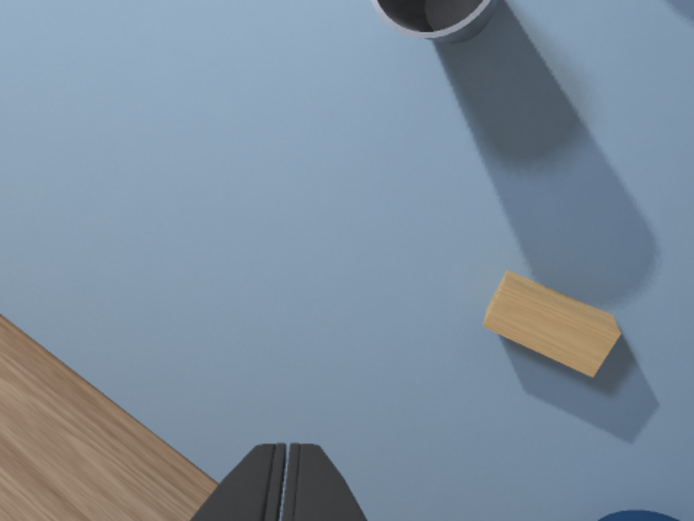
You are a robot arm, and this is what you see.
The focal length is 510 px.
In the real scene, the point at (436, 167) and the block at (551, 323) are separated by 136 mm, point to point.
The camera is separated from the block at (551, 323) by 349 mm.
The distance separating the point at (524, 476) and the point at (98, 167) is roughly 475 mm.
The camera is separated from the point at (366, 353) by 440 mm.
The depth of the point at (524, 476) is 421 mm.
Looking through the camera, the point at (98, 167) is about 485 mm away.
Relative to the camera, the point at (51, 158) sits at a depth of 501 mm.
